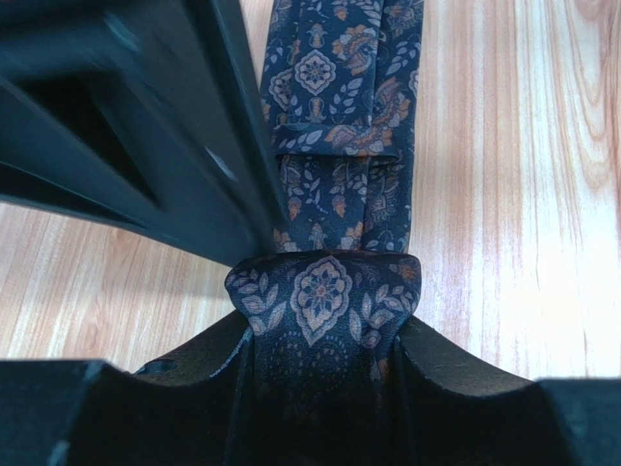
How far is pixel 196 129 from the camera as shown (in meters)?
0.079

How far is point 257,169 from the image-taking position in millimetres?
99

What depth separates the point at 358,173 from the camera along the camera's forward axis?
0.460 ft

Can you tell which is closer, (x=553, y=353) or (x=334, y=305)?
(x=334, y=305)

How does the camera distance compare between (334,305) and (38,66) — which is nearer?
(38,66)

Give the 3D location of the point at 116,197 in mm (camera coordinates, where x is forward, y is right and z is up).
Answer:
(102, -47, 8)

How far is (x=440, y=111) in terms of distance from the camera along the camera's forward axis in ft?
0.552

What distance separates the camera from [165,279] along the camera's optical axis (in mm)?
169

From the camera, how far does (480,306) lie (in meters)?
0.146

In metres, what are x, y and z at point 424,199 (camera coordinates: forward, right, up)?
(0.160, 0.044, 0.013)

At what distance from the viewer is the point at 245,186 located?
0.096 m

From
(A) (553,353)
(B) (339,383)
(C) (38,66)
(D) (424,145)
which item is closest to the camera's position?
(C) (38,66)

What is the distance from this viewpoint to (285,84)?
0.521ft

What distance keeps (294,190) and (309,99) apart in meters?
0.035

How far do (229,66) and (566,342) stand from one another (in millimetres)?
136

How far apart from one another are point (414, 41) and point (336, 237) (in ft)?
0.261

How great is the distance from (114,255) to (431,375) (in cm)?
14.6
